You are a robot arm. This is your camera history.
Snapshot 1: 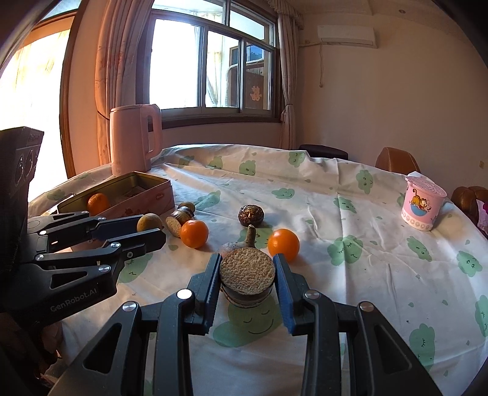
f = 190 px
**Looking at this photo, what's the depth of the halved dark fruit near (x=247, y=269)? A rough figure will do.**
11 cm.

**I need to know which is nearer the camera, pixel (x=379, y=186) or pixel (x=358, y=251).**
Pixel (x=358, y=251).

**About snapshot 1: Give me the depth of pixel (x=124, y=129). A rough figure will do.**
42 cm.

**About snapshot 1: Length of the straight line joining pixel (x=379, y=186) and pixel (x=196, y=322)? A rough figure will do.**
45 cm.

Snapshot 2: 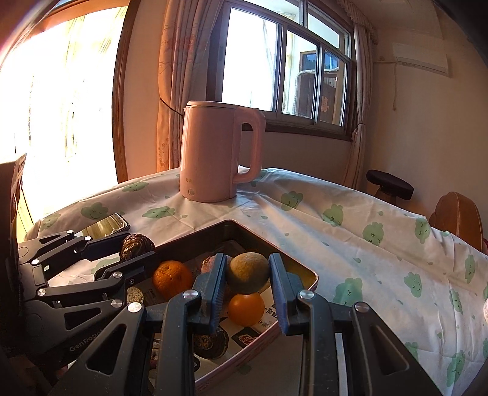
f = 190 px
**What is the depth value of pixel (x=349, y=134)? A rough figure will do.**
189 cm.

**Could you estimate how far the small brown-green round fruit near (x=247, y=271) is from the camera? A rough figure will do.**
10 cm.

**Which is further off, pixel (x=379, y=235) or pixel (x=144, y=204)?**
Pixel (x=144, y=204).

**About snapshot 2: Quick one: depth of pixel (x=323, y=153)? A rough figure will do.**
173 cm.

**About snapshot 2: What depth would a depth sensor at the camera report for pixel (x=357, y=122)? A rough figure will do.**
175 cm.

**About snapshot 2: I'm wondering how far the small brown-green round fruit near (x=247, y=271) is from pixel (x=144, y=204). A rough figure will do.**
35 cm.

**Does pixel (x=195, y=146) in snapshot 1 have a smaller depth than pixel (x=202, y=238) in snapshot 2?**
Nope.

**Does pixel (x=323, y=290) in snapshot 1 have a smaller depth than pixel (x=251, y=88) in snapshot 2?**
Yep.

